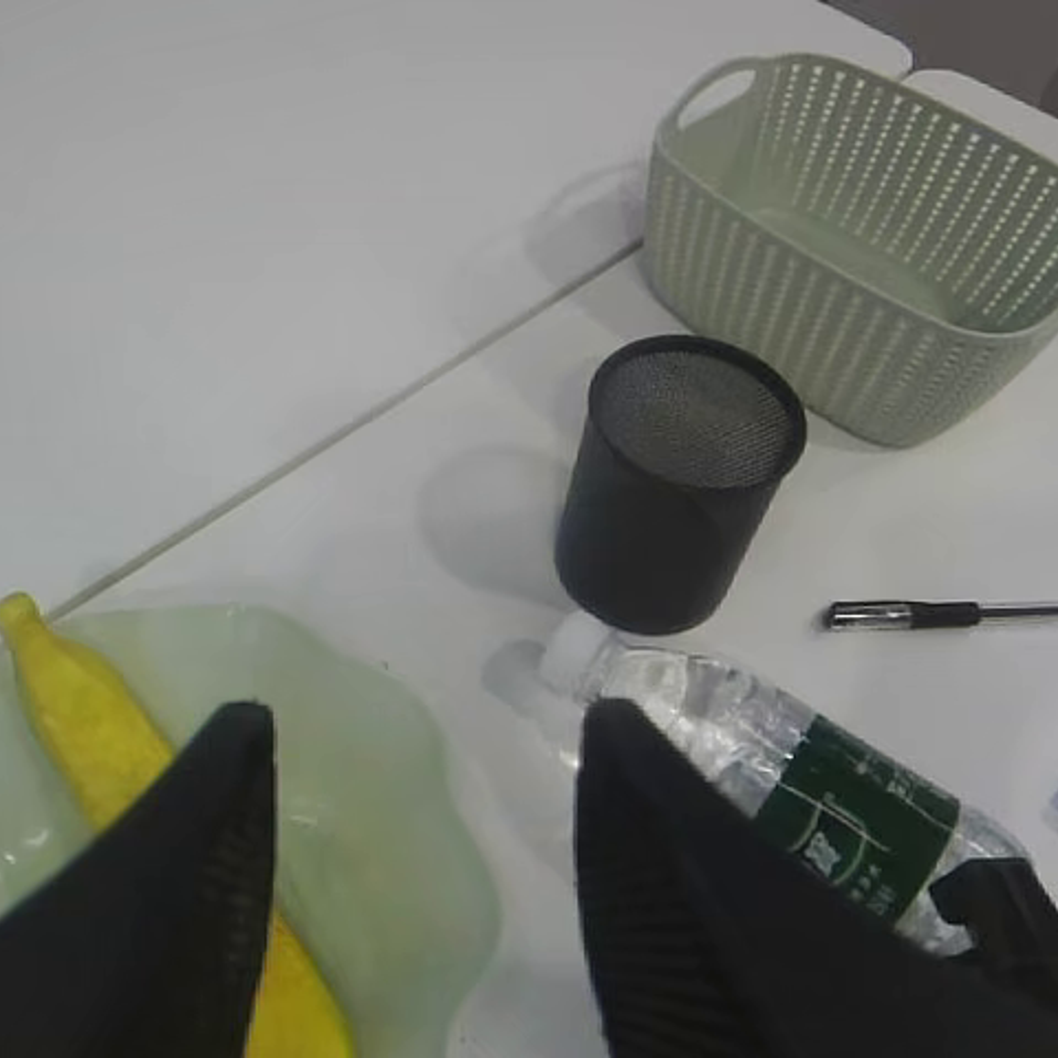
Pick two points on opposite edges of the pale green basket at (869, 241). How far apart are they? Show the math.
True size ≈ 20.8 cm
Edge pixels: (659, 122), (1039, 350)
Size in pixels = √((1039 − 659)² + (350 − 122)²) = 443 px
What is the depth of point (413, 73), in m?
0.741
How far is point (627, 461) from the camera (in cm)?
39.8
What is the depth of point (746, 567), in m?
0.497
